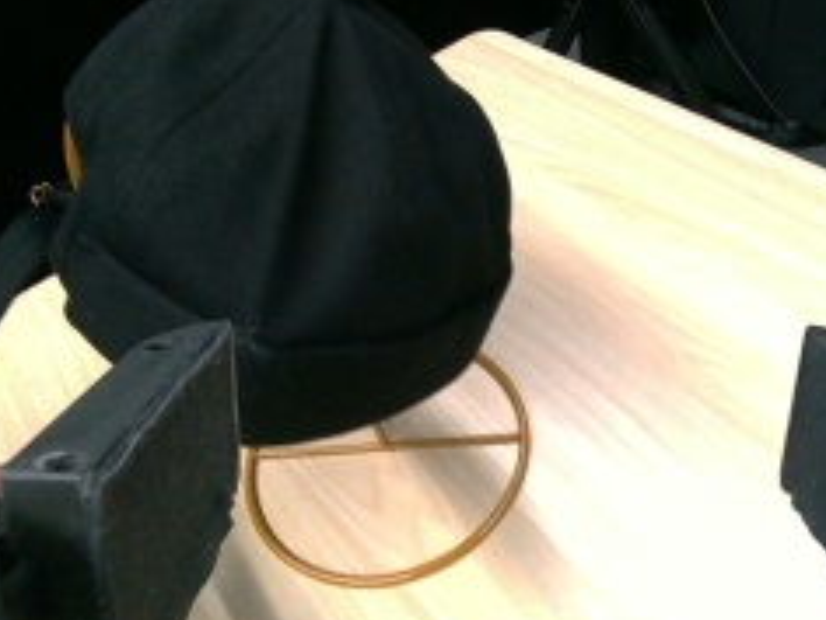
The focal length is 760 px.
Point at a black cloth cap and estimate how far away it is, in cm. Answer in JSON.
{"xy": [292, 208], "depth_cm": 21.5}
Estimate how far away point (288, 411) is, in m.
0.219
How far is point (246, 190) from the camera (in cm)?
21.2
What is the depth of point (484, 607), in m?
0.352
